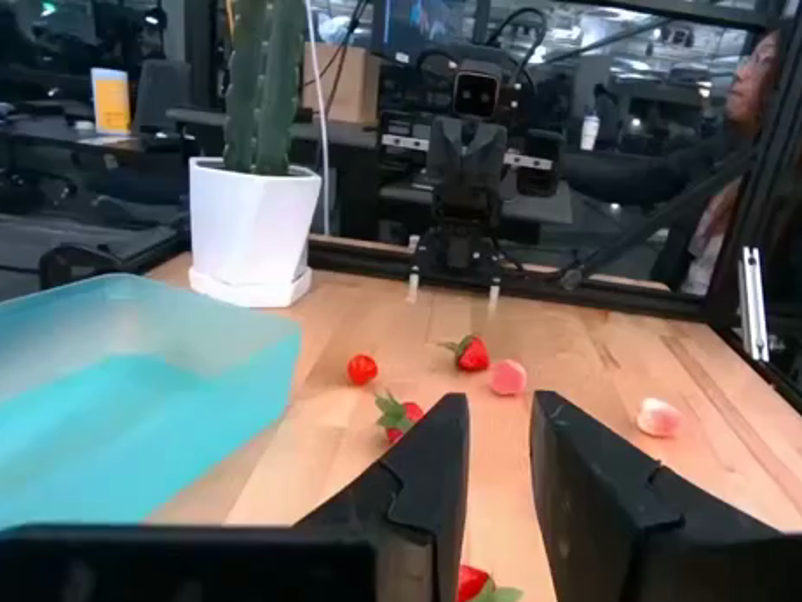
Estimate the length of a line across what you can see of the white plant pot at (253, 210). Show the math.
Actual size ≈ 11.4 cm
Opposite edges: (192, 228), (305, 240)
Size in the image = √((305 − 192)² + (240 − 228)²) = 114 px
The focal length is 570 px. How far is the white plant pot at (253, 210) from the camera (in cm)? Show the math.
Depth = focal length × actual size ÷ size in the image = 570 × 11.4 ÷ 114 = 57.0 cm
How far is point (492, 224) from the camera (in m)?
0.740
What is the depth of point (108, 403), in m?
0.407
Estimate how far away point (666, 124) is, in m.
3.462
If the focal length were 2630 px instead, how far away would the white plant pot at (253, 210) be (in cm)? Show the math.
Depth = focal length × actual size ÷ size in the image = 2630 × 11.4 ÷ 114 = 263.0 cm
